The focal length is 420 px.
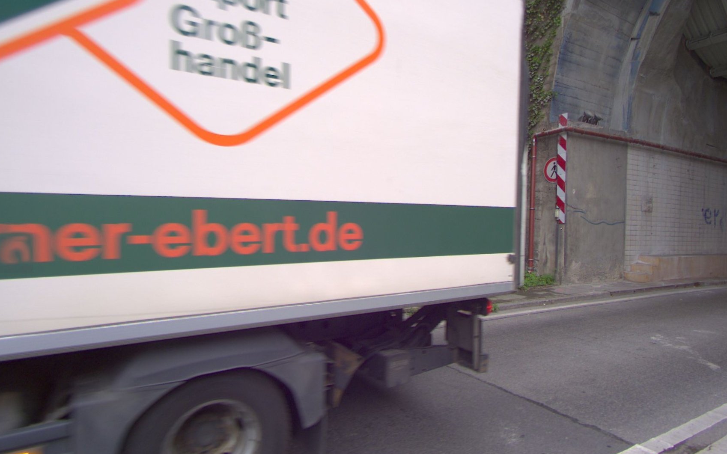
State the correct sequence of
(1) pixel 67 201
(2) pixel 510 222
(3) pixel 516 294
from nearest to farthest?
(1) pixel 67 201 < (2) pixel 510 222 < (3) pixel 516 294

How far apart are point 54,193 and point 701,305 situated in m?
10.2

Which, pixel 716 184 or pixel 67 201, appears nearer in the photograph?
pixel 67 201

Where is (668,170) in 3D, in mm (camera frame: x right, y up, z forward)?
(8839, 1594, 12547)

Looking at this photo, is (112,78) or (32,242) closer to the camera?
(32,242)

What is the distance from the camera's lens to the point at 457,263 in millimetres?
2619

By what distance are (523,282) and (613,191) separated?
985cm

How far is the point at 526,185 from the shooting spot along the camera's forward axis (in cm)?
294

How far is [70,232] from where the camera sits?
5.01 ft

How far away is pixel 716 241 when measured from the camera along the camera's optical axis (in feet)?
46.8

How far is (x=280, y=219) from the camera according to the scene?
1993 mm

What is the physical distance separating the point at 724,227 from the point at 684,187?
2982 mm

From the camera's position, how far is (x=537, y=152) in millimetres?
2985

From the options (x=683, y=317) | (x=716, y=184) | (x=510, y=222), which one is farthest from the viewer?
(x=716, y=184)

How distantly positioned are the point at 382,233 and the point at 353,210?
0.69 ft

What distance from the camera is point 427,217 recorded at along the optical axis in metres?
2.47

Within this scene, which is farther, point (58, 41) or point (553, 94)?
point (553, 94)

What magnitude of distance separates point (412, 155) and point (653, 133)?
1266 cm

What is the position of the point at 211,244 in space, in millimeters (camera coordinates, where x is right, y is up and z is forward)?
(-675, -73, 1838)

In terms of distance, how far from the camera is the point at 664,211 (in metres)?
12.5

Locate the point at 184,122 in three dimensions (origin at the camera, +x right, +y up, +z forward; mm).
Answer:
(-757, 424, 1748)

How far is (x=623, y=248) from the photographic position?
11.5 m

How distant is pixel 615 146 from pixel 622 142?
339mm
